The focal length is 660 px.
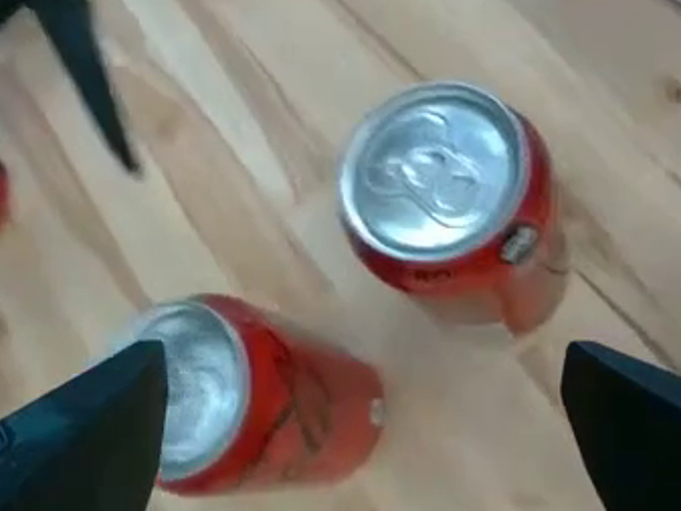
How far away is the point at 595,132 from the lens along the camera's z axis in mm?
297

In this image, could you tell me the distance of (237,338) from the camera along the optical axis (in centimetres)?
19.6

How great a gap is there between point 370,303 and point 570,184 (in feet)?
0.343

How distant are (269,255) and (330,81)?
100 mm

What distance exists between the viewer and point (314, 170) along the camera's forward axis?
0.344 metres

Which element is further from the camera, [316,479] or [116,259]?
[116,259]

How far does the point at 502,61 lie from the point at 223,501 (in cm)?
25.1

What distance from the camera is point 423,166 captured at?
18.9 centimetres

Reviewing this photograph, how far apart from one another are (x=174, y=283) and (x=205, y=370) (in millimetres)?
169

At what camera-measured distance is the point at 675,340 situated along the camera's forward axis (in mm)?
263

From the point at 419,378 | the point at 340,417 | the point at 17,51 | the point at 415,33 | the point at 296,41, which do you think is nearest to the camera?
the point at 340,417

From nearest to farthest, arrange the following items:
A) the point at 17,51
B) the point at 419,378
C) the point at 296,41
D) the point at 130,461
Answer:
the point at 130,461
the point at 419,378
the point at 296,41
the point at 17,51

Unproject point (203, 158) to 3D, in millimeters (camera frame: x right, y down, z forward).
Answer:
(-78, -55, 373)

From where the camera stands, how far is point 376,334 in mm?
308

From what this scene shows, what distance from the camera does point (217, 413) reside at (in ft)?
0.628

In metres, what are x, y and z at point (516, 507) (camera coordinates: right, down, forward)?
(0.071, 0.102, 0.267)

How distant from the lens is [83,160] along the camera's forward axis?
407 millimetres

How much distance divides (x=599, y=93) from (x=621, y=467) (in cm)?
24.5

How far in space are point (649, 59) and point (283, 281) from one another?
0.197 meters

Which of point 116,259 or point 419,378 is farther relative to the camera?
point 116,259

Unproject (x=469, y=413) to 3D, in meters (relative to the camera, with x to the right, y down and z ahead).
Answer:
(0.055, 0.068, 0.284)

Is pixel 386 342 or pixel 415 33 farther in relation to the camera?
pixel 415 33

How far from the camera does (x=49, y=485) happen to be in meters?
0.066
